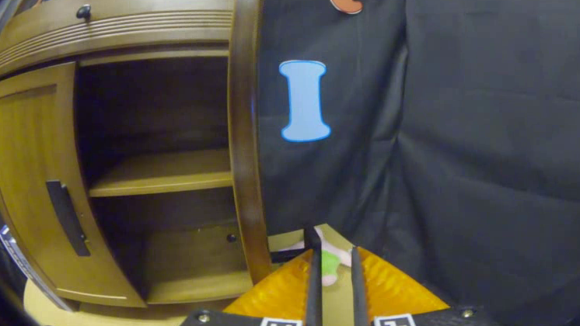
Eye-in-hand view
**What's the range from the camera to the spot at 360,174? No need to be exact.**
Approx. 973 mm

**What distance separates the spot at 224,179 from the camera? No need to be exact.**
Approx. 386 mm

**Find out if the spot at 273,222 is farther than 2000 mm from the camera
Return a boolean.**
False

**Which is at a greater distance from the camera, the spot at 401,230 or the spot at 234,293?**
The spot at 401,230

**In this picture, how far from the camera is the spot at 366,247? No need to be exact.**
Approx. 1068 mm

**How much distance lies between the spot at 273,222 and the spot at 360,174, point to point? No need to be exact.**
Approx. 407 mm

